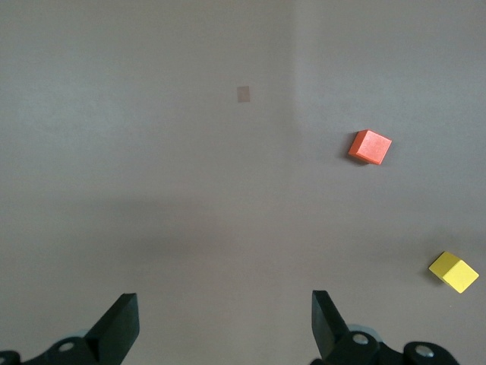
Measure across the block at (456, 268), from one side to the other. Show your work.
True size ≈ 5.1 cm
Edge pixels: (445, 282), (463, 261)
Size in pixels = √((463 − 445)² + (282 − 261)²) = 28 px
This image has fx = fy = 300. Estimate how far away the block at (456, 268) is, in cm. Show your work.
Distance = focal length × true size ÷ size in pixels = 300 × 5.1 ÷ 28 = 54.6 cm
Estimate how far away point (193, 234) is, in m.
0.604
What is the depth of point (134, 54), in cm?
56.3
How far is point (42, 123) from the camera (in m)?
0.583
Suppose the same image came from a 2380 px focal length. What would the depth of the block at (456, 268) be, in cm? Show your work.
Distance = focal length × true size ÷ size in pixels = 2380 × 5.1 ÷ 28 = 433.5 cm
